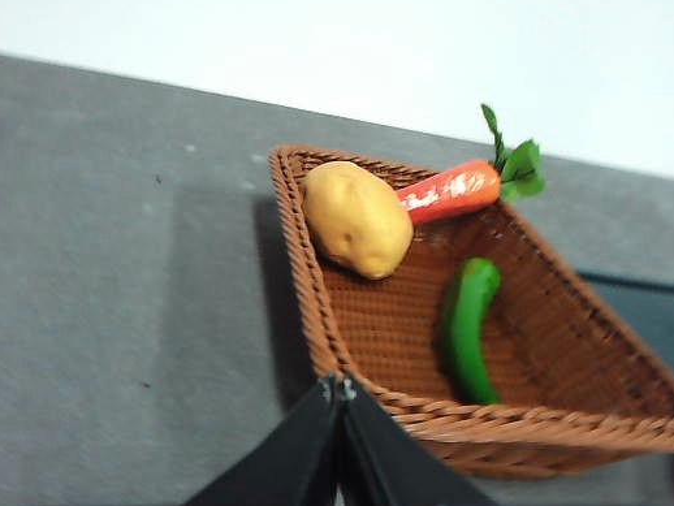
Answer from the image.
As far as I can tell, pixel (390, 142) is 746 millimeters from the camera.
Between the pepper at pixel (469, 331) and the carrot at pixel (449, 190), the more distant from the lens is the carrot.
The scene depth at the potato at pixel (355, 217) is 380 millimeters.
The straight-line distance between the pepper at pixel (469, 331) and the carrot at pixel (449, 190) is 145 millimeters.
The depth of the wicker basket at pixel (342, 354) is 243 millimeters.
